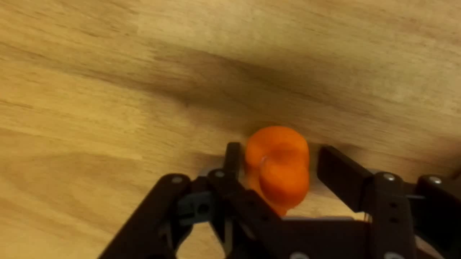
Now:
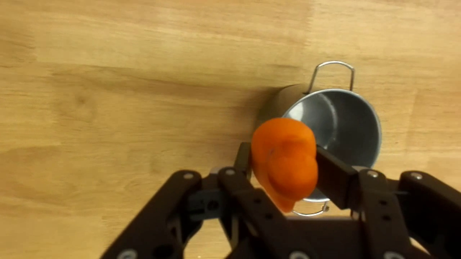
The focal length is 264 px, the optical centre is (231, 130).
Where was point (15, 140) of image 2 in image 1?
[83, 141]
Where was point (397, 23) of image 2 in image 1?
out of view
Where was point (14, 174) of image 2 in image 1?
[72, 185]
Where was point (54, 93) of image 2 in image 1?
[150, 86]
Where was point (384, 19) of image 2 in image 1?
out of view
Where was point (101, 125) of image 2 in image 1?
[203, 144]
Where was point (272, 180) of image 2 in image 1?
moved
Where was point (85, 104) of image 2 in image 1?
[189, 110]
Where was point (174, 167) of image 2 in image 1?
hidden
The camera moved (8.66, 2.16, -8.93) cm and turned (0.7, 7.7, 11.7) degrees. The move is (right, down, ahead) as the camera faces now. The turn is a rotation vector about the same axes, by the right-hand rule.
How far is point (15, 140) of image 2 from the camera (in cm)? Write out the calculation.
Match in image 1: (83, 141)
Lens distortion: small
With the camera's turn undone = (83, 141) rotated by (-0.7, -7.7, -11.7) degrees = (39, 182)
Parallax in y = 182 - 140 = 42 px
Pixels from centre = 182 - 130 = 52 px
Depth = (focal length * move down - pixels from centre * move ahead) / parallax = (264 * 2.16 - 52 * (-8.93)) / 42 = (570.24 - (-464.36)) / 42 = 1034.6 / 42 = 24.6 cm
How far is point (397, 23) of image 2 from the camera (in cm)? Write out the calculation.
Match in image 1: out of view, so can't triangulate
Estimated depth: about 26.0 cm
